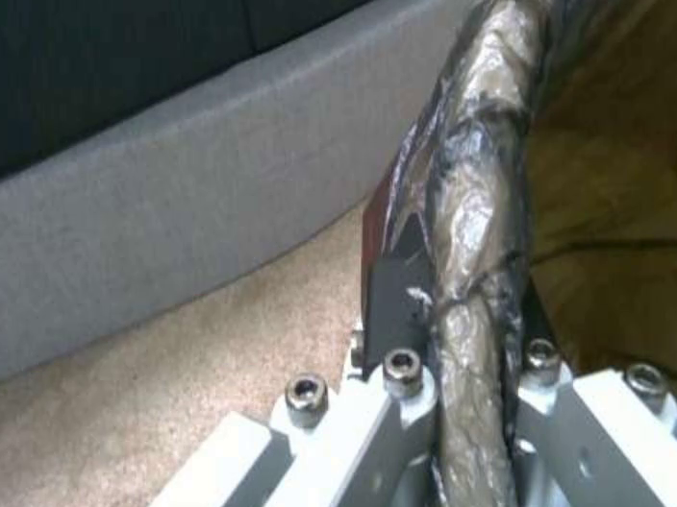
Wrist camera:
| the spot at pixel x=138, y=132 depth estimate (mm) | 437 |
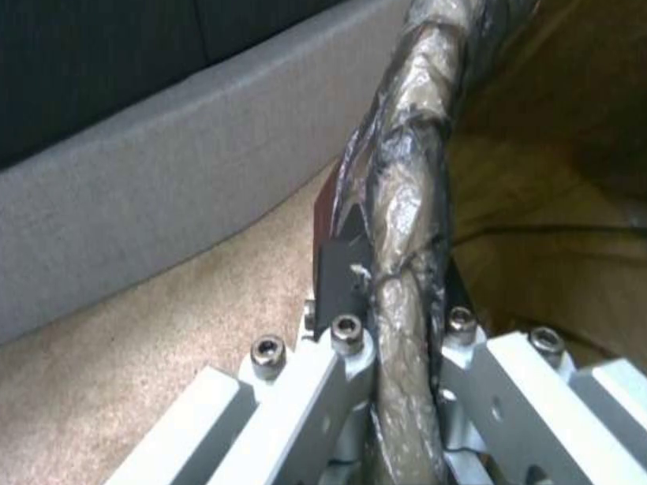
| the spot at pixel x=193, y=88 depth estimate (mm) | 451 |
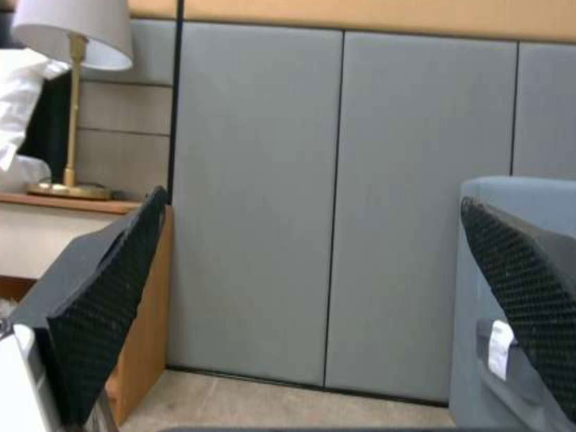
| the spot at pixel x=211, y=4 depth estimate (mm) | 1137 |
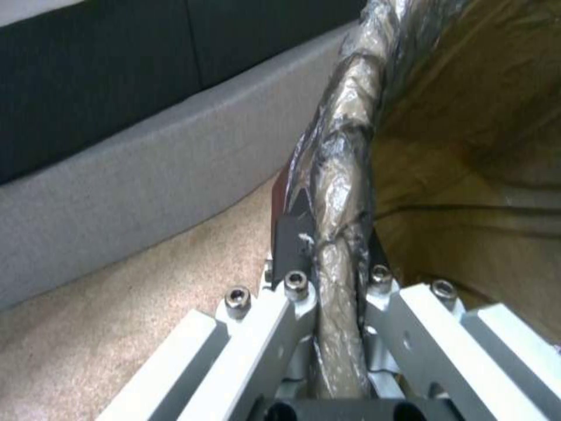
| the spot at pixel x=72, y=96 depth estimate (mm) | 353 |
